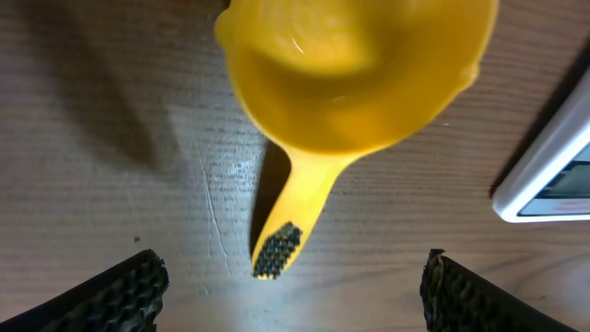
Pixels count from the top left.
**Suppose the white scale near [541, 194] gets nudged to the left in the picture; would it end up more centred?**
yes

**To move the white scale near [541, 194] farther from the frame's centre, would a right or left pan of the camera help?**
left

